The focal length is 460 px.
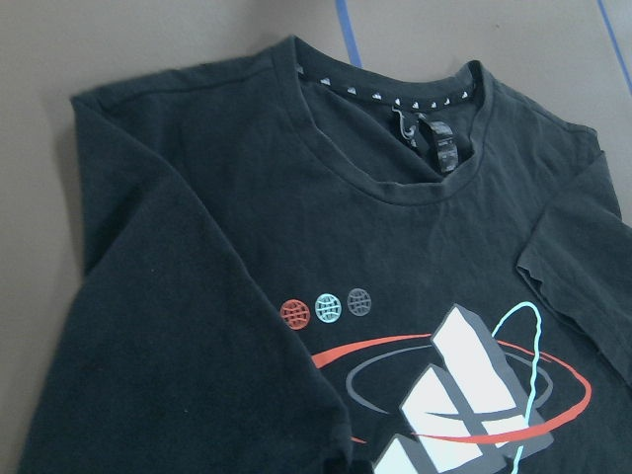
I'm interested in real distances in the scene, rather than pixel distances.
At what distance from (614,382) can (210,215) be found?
35.5cm

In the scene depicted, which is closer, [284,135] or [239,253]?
[239,253]

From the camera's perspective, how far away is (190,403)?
231 mm

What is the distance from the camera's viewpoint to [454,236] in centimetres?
34.4

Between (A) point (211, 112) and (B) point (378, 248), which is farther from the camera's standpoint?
(B) point (378, 248)

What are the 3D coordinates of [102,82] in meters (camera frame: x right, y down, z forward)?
(-0.120, -0.088, 0.257)

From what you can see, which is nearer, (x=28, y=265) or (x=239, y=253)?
(x=28, y=265)

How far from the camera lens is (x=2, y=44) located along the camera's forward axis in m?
0.238

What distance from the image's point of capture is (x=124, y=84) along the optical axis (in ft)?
0.850

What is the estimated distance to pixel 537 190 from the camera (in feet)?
1.330

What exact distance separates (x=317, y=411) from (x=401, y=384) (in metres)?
0.088

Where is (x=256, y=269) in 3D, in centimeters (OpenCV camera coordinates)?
(-3.5, 1.7, 26.8)

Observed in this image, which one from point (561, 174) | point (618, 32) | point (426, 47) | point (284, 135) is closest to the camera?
point (284, 135)

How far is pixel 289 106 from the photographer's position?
0.301 metres

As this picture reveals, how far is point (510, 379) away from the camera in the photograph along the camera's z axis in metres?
0.338

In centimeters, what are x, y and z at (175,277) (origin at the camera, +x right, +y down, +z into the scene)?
(-7.5, 2.0, 24.3)

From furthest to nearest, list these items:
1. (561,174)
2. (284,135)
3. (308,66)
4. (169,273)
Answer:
1. (561,174)
2. (308,66)
3. (284,135)
4. (169,273)

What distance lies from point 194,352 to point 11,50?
18.4 cm

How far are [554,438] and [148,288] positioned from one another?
1.017 ft

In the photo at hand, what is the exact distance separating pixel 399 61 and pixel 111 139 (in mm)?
236

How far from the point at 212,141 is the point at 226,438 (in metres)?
0.166

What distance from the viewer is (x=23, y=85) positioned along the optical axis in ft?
0.779

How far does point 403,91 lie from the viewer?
35.5cm
